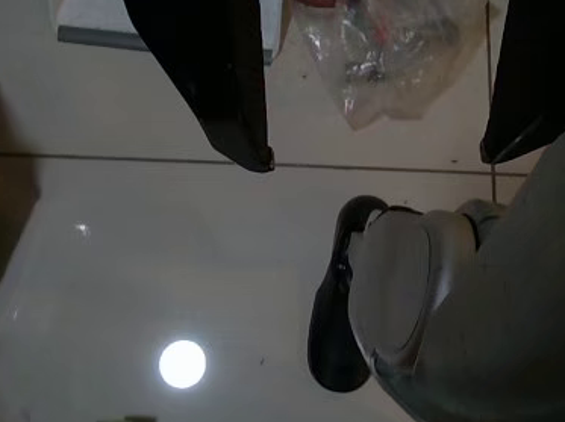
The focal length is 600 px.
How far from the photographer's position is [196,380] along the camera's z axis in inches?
22.82

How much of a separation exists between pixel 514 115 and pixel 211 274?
0.515 meters

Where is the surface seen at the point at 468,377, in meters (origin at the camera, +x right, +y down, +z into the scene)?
(0.062, 0.055, 0.194)

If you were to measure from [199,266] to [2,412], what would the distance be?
22.8 centimetres

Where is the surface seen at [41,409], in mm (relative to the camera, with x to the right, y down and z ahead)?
(-228, 188, 575)

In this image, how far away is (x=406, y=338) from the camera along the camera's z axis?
26.5 centimetres

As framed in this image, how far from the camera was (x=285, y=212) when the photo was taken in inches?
23.78

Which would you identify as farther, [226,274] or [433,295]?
[226,274]

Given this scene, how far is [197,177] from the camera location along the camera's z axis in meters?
0.612

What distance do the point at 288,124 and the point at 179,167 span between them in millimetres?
117

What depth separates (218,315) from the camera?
59.2 centimetres

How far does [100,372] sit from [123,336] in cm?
4.0

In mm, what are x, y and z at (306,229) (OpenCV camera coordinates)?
(25, 18, 601)

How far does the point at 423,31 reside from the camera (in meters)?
0.582

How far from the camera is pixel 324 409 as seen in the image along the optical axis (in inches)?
22.53

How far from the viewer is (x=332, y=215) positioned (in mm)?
602

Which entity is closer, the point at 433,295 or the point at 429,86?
the point at 433,295

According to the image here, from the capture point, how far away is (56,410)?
22.61 inches

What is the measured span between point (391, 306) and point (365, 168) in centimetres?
32.6

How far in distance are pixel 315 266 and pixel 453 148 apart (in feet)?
0.608

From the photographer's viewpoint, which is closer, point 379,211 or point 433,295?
point 433,295
